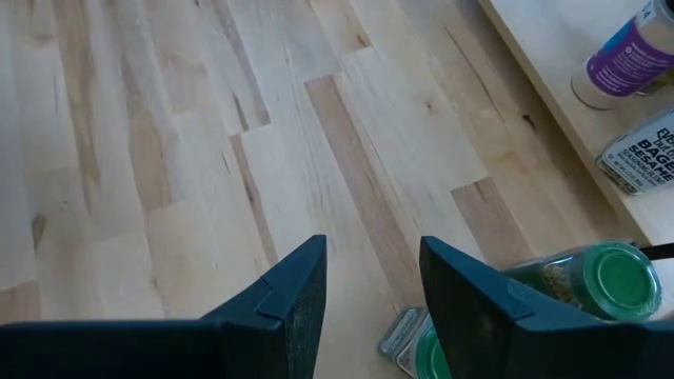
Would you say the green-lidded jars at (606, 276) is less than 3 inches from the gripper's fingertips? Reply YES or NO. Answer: NO
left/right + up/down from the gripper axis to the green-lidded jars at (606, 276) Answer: 5.4 inches to the right, 2.2 inches down
